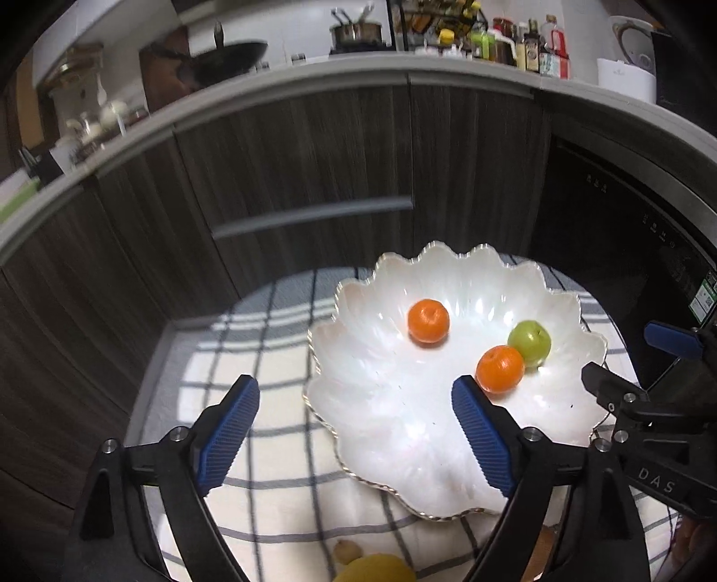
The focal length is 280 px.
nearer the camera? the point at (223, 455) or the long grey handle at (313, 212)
the point at (223, 455)
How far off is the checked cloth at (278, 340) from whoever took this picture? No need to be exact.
330 millimetres
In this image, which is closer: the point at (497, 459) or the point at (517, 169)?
the point at (497, 459)
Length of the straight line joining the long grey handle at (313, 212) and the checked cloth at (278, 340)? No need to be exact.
483 millimetres
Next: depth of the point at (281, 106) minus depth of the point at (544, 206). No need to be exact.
-139 millimetres
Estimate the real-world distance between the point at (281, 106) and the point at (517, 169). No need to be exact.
656 millimetres
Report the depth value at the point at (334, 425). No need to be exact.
192 millimetres
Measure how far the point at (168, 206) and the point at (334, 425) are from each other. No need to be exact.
789 millimetres
